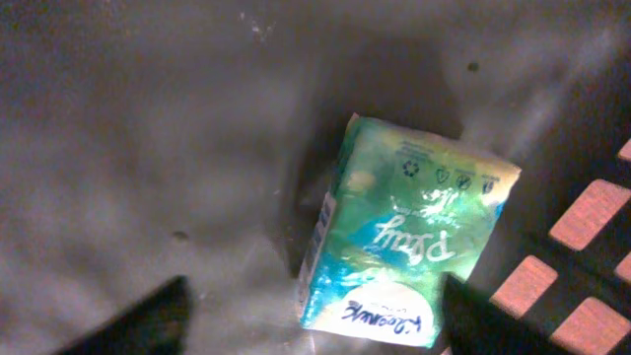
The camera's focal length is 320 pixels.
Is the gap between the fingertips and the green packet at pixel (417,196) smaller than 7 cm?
Yes
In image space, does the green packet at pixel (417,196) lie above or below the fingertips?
Above
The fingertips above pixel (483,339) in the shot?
Yes
